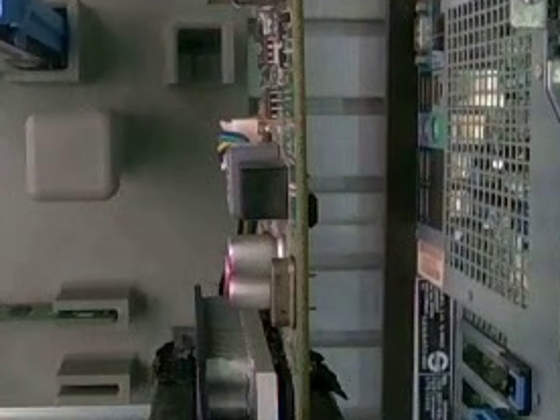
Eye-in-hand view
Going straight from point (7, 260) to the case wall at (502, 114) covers 0.243 metres.
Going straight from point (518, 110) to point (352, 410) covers 0.204 metres.
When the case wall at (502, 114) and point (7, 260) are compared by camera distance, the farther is point (7, 260).
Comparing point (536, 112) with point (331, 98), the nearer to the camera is point (536, 112).
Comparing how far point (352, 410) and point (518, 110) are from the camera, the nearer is point (518, 110).
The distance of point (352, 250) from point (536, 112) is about 0.167 metres.
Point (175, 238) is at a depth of 0.401 metres.
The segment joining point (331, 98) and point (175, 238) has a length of 0.106 metres.
